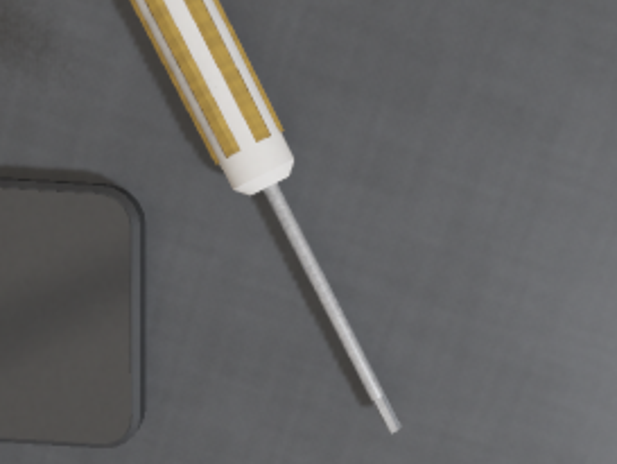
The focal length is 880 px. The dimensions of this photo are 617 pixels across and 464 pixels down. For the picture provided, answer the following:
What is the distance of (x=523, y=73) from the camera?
0.216m

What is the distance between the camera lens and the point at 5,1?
0.226 m

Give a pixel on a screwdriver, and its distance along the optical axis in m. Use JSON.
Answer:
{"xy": [220, 87], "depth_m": 0.206}

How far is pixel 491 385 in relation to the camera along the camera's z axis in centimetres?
22.6

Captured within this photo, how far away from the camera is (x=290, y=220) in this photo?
21.5cm
